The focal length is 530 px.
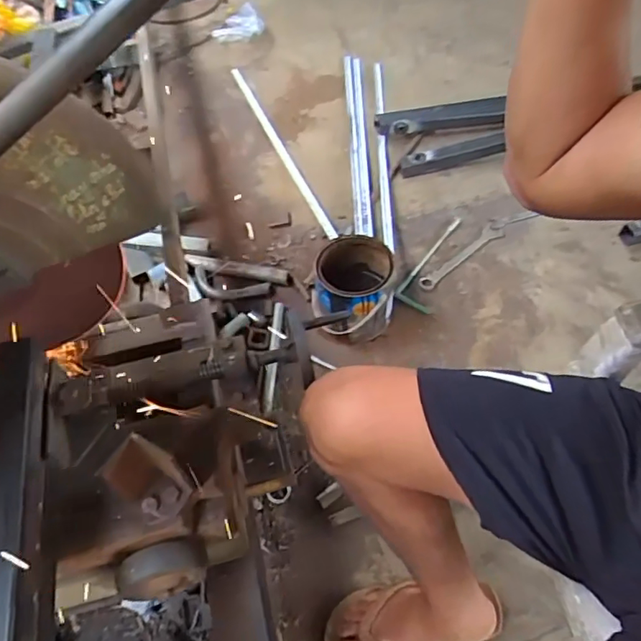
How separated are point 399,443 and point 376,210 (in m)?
0.915

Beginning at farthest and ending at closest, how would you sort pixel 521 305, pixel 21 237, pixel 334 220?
pixel 334 220, pixel 521 305, pixel 21 237

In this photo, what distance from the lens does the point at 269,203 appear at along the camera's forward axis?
1407 mm

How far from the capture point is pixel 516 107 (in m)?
0.390

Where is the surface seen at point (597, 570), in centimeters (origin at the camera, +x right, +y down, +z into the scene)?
(24.4, 22.1, 47.1)

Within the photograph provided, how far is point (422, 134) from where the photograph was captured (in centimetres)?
150.1

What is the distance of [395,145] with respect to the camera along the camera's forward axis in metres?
1.504

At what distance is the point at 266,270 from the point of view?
1.251 m

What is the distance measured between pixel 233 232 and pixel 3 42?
0.824 meters

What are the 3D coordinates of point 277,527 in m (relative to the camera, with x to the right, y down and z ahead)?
(-0.075, 0.362, 0.933)

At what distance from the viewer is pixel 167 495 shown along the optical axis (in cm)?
56.1

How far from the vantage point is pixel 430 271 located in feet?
4.062

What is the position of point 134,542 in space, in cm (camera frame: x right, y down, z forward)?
(-19.4, 23.1, 55.5)

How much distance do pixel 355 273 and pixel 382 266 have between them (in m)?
0.062

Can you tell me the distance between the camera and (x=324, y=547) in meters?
0.895

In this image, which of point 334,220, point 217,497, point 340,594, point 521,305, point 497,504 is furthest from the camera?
point 334,220

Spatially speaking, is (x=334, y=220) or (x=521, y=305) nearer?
(x=521, y=305)

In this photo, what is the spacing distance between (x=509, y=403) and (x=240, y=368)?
29.6cm

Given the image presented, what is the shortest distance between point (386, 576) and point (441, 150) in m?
1.031

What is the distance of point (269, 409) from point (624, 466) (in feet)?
2.205

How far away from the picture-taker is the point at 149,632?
2.743 feet

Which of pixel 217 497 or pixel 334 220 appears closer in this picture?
pixel 217 497

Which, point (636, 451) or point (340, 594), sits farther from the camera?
point (340, 594)
